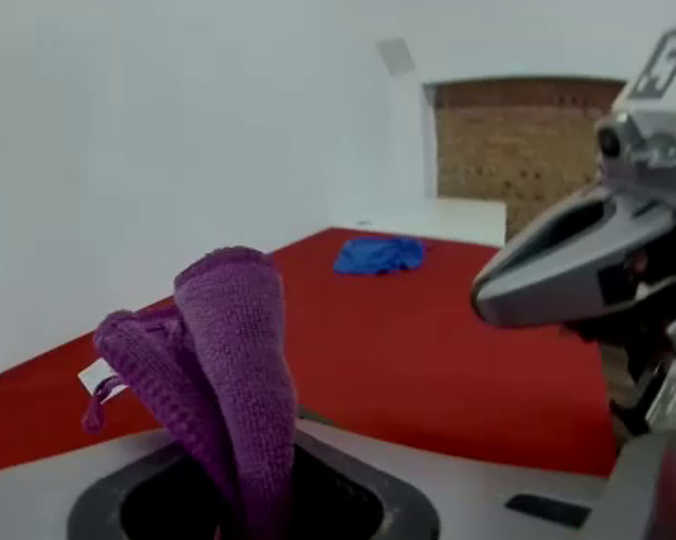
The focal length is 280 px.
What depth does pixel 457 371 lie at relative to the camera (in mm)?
383

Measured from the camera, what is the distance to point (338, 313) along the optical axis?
0.524m

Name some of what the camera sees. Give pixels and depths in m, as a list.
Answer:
- purple cloth (229,360): 0.066 m

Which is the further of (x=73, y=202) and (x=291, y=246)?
(x=291, y=246)

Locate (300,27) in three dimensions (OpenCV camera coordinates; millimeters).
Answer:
(-71, -865, 836)

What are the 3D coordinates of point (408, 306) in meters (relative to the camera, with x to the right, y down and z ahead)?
(0.137, 0.068, 0.556)

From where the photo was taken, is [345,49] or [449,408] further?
[345,49]

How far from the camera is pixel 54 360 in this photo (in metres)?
0.315

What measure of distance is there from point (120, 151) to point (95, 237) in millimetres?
191

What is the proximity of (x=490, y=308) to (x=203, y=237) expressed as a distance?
2.193 ft

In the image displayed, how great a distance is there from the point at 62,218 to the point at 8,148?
0.566ft

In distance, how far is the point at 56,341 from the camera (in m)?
0.367

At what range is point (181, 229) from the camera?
1.969 ft

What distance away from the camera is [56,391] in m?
0.254

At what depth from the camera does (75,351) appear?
1.147 ft

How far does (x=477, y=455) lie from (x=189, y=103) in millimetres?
823

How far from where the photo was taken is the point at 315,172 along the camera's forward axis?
1.020 meters

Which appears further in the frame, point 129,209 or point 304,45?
point 304,45
